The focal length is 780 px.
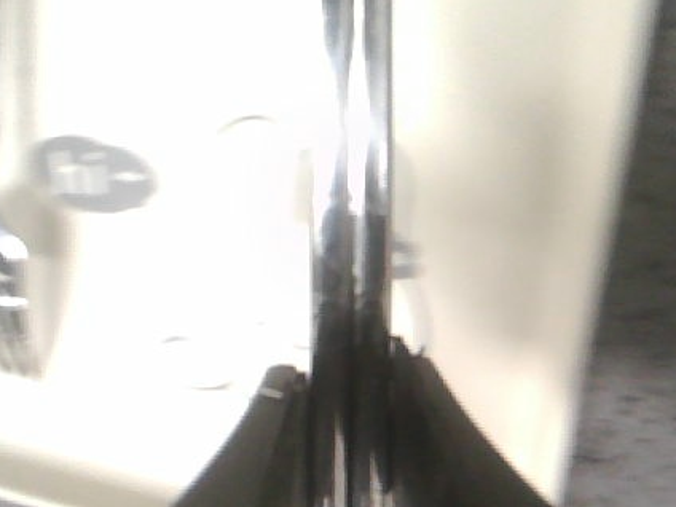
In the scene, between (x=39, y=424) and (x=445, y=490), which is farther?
(x=39, y=424)

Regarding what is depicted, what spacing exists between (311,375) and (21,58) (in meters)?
0.118

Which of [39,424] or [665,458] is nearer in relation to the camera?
[665,458]

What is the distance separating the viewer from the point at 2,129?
0.186 metres

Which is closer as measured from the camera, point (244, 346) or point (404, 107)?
point (404, 107)

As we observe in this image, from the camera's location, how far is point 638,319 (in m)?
0.166

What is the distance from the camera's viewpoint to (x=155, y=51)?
0.172 meters

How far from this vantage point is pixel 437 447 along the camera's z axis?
0.088m

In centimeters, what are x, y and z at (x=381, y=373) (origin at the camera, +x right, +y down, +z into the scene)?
(0.6, 1.6, 10.9)

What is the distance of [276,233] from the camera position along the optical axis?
0.584 ft

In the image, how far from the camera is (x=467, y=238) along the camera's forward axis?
0.168 metres

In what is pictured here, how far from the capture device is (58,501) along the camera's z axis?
204 millimetres

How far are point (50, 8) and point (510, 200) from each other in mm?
110

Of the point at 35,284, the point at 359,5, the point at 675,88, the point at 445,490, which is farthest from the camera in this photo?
the point at 35,284

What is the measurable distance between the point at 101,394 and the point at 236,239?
2.25 inches

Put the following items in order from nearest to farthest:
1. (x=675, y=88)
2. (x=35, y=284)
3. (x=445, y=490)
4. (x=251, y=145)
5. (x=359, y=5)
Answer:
(x=445, y=490), (x=359, y=5), (x=675, y=88), (x=251, y=145), (x=35, y=284)

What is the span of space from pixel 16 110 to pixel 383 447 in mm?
127

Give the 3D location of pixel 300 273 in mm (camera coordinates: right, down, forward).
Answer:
(-9, 5, 179)

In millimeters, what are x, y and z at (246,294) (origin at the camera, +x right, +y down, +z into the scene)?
(-21, 9, 184)

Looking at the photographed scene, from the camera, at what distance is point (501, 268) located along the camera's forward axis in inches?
6.60

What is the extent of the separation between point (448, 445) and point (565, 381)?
3.13 inches

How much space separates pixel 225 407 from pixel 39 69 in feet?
0.298

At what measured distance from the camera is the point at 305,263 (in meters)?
0.178
